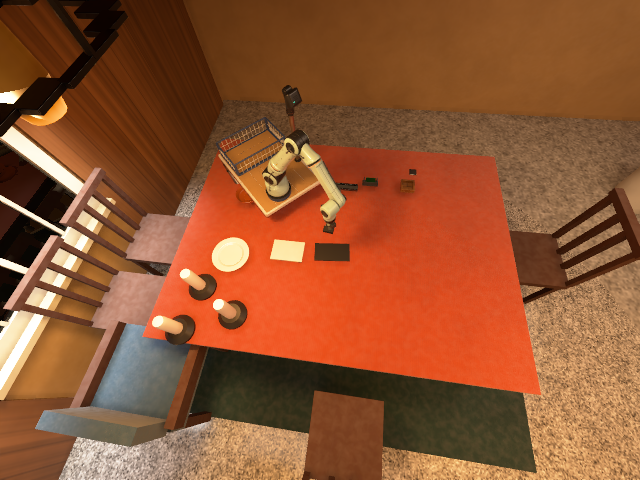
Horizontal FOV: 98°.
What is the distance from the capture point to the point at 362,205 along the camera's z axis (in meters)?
2.094

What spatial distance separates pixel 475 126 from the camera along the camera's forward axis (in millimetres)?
3499

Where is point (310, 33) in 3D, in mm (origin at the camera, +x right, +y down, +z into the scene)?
(-104, -2256, 3052)

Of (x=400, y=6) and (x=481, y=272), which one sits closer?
(x=481, y=272)

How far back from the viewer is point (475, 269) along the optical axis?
182.5 centimetres

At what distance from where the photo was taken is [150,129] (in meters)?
2.588

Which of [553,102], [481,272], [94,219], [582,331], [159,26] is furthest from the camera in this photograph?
[553,102]

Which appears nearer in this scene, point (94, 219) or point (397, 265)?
point (397, 265)

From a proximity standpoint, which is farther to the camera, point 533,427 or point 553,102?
point 553,102

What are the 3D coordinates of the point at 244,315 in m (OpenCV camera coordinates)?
(-0.466, 0.466, 1.724)

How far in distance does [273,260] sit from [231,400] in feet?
4.034

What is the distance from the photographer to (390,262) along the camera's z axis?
1874mm

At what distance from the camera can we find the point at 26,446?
70.82 inches

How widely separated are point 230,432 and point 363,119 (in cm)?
361.9

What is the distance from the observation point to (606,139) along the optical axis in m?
3.308

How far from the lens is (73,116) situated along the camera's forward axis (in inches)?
74.13

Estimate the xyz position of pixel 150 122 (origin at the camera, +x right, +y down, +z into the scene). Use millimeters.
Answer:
(-1565, -1085, 2579)

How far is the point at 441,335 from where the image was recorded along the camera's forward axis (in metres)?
1.648

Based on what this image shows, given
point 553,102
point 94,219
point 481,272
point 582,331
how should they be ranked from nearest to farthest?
point 481,272 → point 94,219 → point 582,331 → point 553,102

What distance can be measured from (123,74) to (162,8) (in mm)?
893

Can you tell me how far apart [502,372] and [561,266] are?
3.592 ft

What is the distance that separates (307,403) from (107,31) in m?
2.370

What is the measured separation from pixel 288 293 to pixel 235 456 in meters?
1.341
